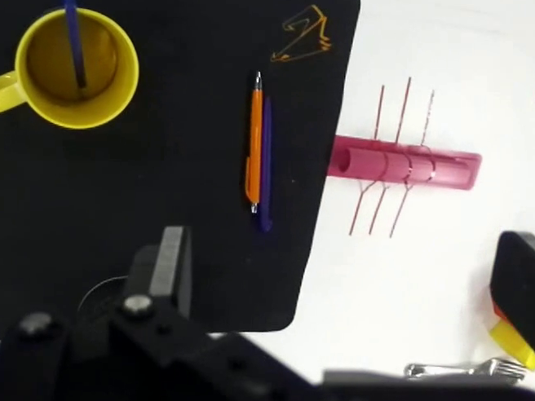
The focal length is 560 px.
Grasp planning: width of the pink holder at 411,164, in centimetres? 4.4 centimetres
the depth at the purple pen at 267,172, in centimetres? Roughly 54.8 centimetres from the viewpoint.
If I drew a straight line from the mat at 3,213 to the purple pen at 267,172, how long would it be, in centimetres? My estimate is 24.5 centimetres.
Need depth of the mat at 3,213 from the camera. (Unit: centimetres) Looks like 49.2 centimetres.
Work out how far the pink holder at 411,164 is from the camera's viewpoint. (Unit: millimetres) Approximately 581 millimetres.
